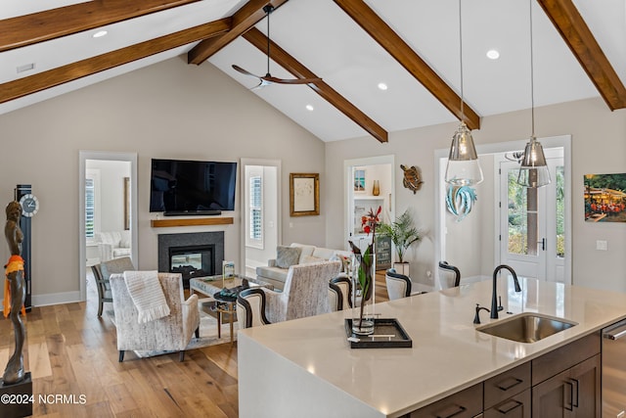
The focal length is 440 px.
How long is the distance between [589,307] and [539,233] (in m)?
4.90

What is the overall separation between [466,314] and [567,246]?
3.74 meters

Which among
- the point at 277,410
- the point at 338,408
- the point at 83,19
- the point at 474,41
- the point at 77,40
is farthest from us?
the point at 474,41

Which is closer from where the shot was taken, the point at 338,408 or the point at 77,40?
the point at 338,408

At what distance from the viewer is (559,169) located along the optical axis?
7.03m

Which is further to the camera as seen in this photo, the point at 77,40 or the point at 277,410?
the point at 77,40

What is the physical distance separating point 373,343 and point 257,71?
259 inches

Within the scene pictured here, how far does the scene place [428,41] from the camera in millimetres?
5469

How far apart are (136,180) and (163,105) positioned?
4.53 ft

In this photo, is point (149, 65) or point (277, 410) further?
point (149, 65)

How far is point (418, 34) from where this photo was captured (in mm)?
5422

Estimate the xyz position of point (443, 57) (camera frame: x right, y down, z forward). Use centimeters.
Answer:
(167, -194, 566)

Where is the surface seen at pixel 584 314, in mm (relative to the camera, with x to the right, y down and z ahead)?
(1634, 636, 2670)

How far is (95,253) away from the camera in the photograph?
9781 millimetres

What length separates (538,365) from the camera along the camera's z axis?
81.3 inches

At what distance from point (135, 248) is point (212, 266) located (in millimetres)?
1433

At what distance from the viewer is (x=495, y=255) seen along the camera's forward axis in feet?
26.7

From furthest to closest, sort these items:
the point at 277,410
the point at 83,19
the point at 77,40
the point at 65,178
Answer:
the point at 65,178 → the point at 77,40 → the point at 83,19 → the point at 277,410

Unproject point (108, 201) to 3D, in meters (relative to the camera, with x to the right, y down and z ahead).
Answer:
(-4.73, -0.18, 10.25)

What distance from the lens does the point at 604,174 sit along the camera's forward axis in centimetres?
525

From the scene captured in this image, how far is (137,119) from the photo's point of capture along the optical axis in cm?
737

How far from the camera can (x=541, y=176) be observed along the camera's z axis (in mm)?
3184

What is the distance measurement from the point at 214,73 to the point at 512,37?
5.19 meters
